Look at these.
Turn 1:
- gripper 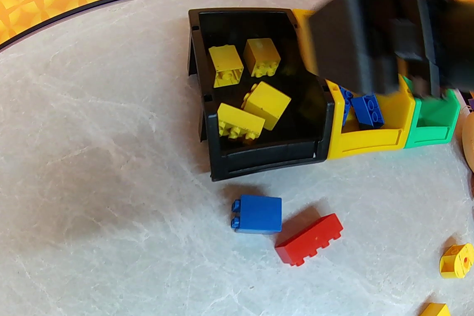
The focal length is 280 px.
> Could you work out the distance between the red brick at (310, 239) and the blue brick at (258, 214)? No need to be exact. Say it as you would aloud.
fifty-four millimetres
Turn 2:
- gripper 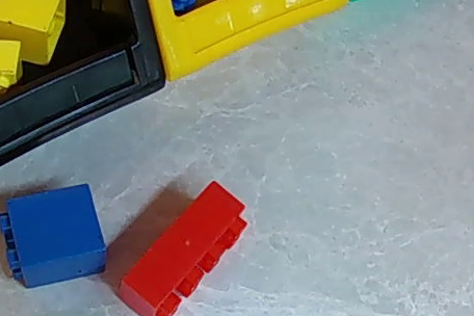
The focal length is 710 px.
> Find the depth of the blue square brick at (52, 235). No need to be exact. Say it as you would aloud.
two hundred seventy-two millimetres
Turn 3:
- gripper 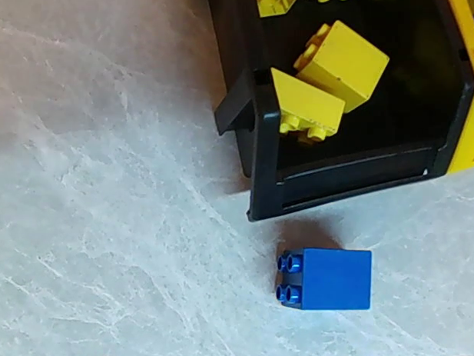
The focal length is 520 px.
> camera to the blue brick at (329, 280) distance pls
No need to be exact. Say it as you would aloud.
two hundred fifty-one millimetres
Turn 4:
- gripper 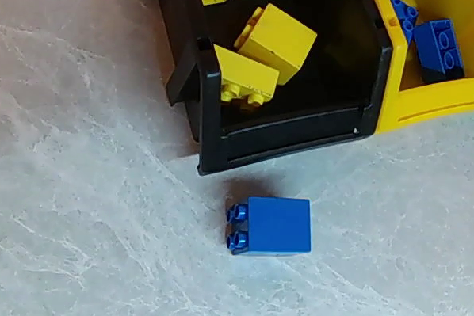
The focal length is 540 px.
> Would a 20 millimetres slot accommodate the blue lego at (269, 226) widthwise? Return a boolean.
false
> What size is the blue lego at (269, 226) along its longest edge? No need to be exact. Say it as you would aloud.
fifty millimetres
